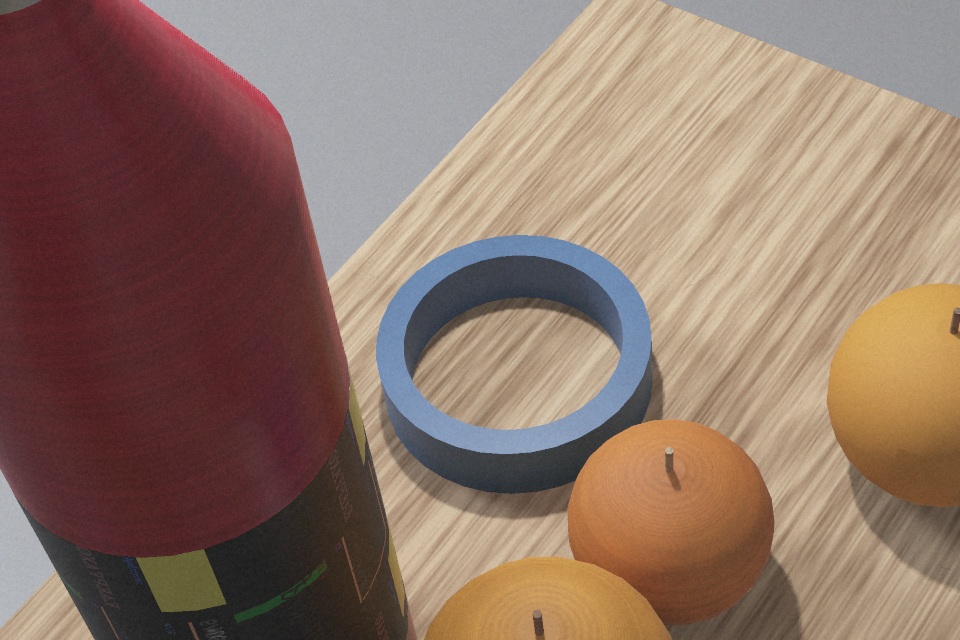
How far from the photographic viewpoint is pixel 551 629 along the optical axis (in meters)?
0.48

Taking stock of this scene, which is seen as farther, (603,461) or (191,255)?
(603,461)

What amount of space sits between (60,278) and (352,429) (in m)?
0.11

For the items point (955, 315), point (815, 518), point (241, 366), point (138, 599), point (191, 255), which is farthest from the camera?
point (815, 518)

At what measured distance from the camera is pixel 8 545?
1.50m

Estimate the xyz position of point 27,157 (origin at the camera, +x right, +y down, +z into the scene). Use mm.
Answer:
(-85, -31, 327)

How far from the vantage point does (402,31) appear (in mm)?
1867

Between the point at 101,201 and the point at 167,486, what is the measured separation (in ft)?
0.25

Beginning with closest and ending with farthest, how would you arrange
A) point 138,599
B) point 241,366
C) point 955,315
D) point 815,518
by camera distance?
point 241,366
point 138,599
point 955,315
point 815,518

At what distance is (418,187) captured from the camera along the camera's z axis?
68.3cm

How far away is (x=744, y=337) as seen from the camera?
623 mm

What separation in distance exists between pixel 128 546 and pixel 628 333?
0.24m

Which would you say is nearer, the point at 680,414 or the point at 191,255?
the point at 191,255

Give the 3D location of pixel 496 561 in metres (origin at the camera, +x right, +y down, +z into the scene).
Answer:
(0.005, 0.080, 0.575)

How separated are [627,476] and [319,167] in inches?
49.74

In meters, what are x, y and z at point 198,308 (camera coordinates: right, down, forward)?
(-0.056, -0.002, 0.347)

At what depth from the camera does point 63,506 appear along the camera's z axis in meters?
0.39

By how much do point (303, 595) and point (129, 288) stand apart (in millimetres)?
126

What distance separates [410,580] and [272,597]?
14.7cm

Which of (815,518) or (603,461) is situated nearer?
(603,461)

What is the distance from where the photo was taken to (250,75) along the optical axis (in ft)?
6.06

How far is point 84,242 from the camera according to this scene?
0.34 m

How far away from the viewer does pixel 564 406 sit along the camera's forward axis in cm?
61.1
